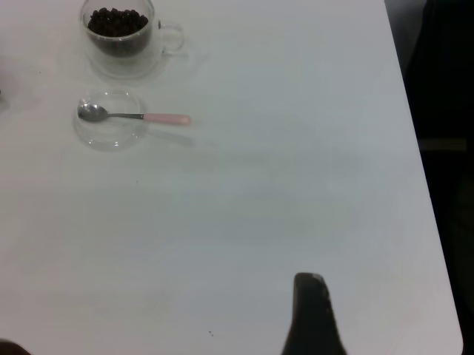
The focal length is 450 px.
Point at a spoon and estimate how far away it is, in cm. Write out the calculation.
Position in the image: (89, 112)
Opposite edges: (77, 110), (188, 124)
Span in pixels = √((188 - 77)² + (124 - 110)²) = 112 px
Real span ≈ 13.5 cm
Depth = focal length · real span / span in pixels = 450 · 13.5 / 112 = 54.2 cm
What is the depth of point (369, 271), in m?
0.477
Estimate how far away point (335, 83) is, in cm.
59.6
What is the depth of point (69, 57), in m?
0.590
